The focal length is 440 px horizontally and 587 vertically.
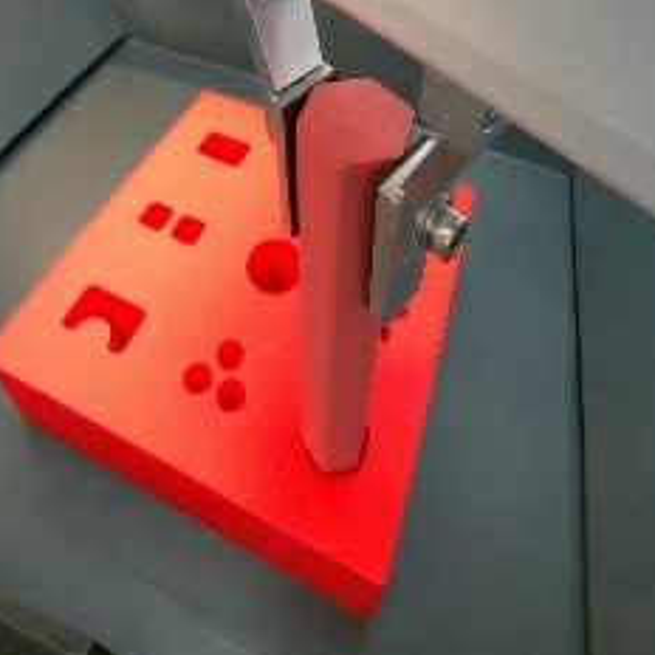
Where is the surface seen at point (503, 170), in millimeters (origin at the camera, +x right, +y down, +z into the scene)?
(171, -114, 426)

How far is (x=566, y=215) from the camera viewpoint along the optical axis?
1.315 feet

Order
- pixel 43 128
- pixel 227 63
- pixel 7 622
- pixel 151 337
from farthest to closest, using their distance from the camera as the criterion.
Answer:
pixel 227 63 → pixel 43 128 → pixel 151 337 → pixel 7 622

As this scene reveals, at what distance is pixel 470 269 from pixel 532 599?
7.51 inches

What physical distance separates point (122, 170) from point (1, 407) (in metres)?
0.184

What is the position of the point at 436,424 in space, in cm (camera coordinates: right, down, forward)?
(7.1, 4.8, 28.9)

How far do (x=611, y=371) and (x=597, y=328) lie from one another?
3.3 cm

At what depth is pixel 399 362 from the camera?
0.816ft

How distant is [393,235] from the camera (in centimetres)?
12.3

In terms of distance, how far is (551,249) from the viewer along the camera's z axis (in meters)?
0.377

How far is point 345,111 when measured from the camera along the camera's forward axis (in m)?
0.130

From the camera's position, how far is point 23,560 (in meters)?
0.233

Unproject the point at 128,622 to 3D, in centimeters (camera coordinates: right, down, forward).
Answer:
(-10.2, 11.4, 22.2)

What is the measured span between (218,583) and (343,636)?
69mm

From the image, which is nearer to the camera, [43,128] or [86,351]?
[86,351]

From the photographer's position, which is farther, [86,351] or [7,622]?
[86,351]

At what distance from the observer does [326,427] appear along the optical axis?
0.649ft

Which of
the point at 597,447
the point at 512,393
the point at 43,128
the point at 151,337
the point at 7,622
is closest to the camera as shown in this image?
the point at 7,622

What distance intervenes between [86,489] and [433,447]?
0.210 m

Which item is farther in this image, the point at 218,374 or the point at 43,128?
the point at 43,128

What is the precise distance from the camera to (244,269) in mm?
275

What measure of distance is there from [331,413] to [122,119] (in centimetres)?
35.6

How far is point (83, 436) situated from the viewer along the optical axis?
243 mm
